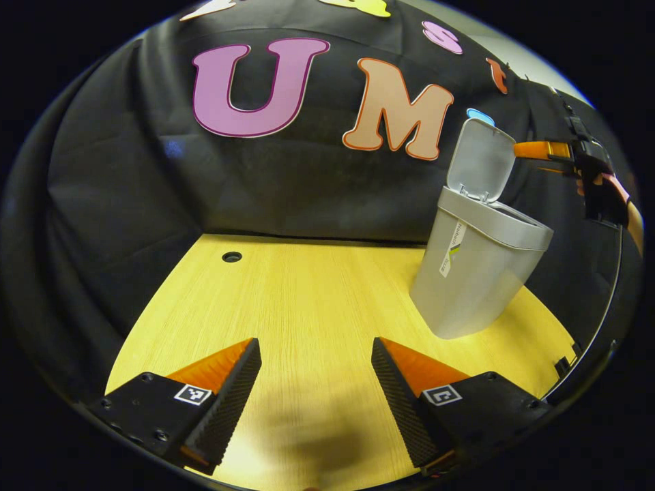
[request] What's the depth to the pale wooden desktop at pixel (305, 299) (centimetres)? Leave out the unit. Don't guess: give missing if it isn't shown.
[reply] 43.7
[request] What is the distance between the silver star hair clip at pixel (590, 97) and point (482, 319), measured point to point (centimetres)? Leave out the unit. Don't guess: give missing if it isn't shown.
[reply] missing
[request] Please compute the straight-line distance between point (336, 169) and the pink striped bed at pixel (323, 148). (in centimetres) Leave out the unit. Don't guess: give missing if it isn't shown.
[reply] missing
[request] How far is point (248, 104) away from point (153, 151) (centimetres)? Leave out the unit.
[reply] 26.3
